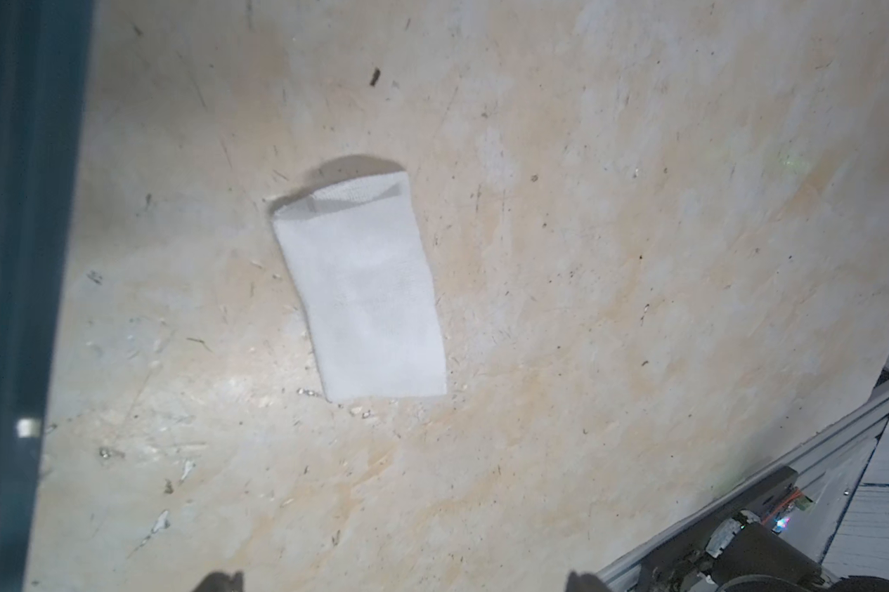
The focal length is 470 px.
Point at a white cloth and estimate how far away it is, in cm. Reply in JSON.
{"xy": [346, 231], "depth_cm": 15.3}
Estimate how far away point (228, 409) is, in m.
0.165
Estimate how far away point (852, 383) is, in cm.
45.8
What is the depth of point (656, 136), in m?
0.213
